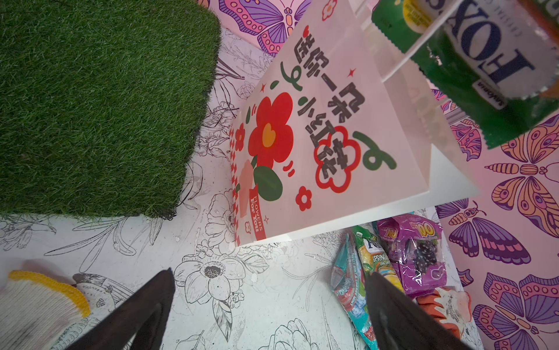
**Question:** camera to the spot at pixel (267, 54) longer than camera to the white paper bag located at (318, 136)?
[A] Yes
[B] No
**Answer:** [A] Yes

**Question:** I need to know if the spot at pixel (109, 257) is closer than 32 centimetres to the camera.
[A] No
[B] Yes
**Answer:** [B] Yes

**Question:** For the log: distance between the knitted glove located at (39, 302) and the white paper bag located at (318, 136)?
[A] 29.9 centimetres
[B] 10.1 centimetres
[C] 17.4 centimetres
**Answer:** [A] 29.9 centimetres

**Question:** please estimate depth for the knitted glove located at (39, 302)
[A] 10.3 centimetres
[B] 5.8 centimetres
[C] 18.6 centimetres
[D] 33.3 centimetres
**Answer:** [C] 18.6 centimetres

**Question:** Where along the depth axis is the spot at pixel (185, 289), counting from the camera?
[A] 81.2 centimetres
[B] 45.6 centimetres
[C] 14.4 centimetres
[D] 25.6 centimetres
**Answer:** [D] 25.6 centimetres

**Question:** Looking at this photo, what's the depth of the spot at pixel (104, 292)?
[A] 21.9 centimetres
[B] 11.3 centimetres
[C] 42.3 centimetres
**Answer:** [A] 21.9 centimetres

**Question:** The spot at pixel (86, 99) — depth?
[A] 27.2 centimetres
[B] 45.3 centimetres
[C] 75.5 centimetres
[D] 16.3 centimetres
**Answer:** [A] 27.2 centimetres

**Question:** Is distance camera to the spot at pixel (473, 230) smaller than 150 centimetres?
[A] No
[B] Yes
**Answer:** [B] Yes

